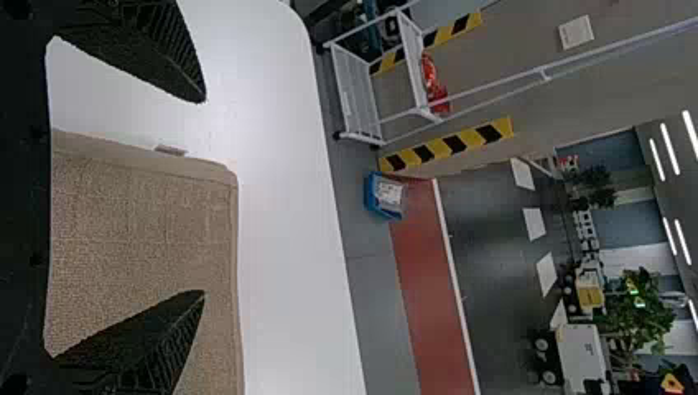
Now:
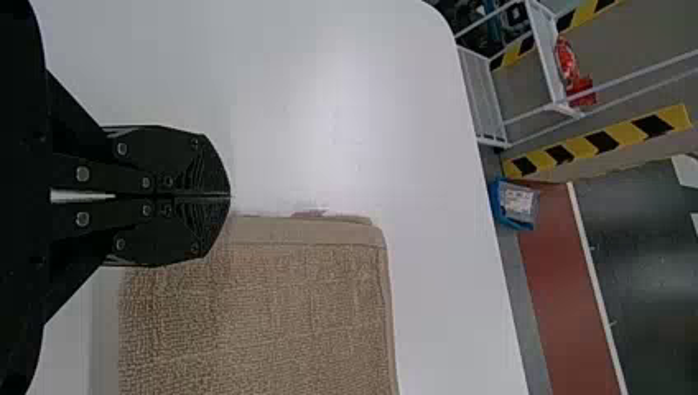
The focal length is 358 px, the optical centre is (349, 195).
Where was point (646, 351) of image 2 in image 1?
[486, 319]
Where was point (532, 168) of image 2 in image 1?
[402, 165]
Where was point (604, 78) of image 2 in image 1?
[455, 90]
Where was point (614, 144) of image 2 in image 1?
[463, 146]
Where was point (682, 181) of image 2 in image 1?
[518, 182]
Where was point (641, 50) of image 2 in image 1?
[482, 71]
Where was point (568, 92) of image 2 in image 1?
[429, 100]
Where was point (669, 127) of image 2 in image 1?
[499, 135]
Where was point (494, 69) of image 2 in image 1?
[373, 74]
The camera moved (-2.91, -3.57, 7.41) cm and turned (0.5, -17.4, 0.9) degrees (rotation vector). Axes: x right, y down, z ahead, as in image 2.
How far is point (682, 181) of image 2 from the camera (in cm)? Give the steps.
Same point in image 1: (518, 182)
Lens distortion: small
Corrected for the turn = (518, 182) rotated by (-0.5, 17.4, -0.9) degrees = (679, 178)
Disparity in x = 679 - 682 = -3 px, too small to triangulate
Estimated depth ≈ 505.8 cm
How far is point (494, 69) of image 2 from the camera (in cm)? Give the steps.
Same point in image 1: (373, 74)
Lens distortion: small
Corrected for the turn = (373, 74) rotated by (-0.5, 17.4, -0.9) degrees = (486, 68)
Disparity in x = 486 - 494 = -8 px, too small to triangulate
Estimated depth ≈ 204.9 cm
